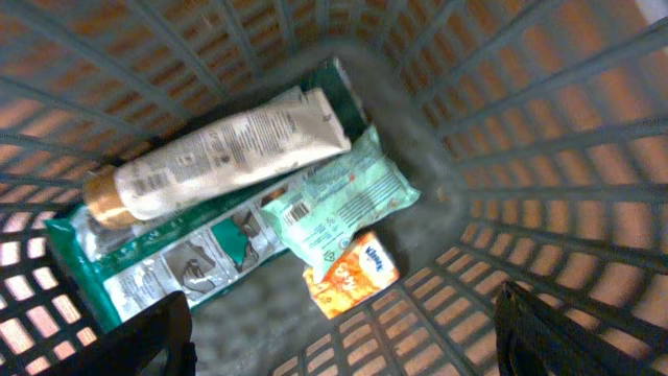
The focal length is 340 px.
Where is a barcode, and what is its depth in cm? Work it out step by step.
Location: (297, 212)
Endpoints: (285, 221), (306, 205)
Size in the image = sqrt((306 - 285)^2 + (221 - 205)^2) = 26 px
Actual size ≈ 2.2 cm
Depth = focal length * actual size / size in the image = 340 * 2.2 / 26 = 28.8 cm
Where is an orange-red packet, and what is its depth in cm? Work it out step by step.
Location: (362, 273)
Endpoints: (313, 298), (386, 253)
Size in the image = sqrt((386 - 313)^2 + (298 - 253)^2) = 86 px
Actual size ≈ 7.8 cm
Depth = focal length * actual size / size in the image = 340 * 7.8 / 86 = 30.8 cm
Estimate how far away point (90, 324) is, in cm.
30.1
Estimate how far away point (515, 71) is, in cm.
19.0
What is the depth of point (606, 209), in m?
0.185
